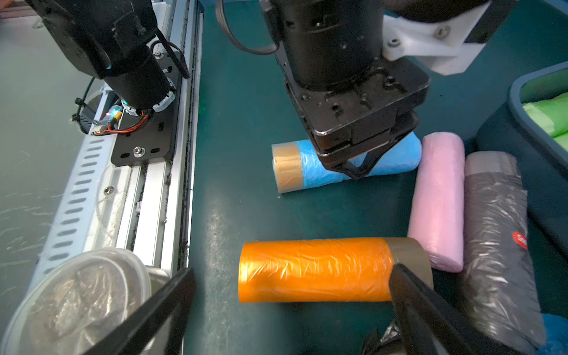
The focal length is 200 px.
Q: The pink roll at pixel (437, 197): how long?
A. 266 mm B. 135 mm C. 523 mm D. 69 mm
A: B
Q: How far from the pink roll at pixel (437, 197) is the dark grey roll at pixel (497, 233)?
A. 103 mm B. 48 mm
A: B
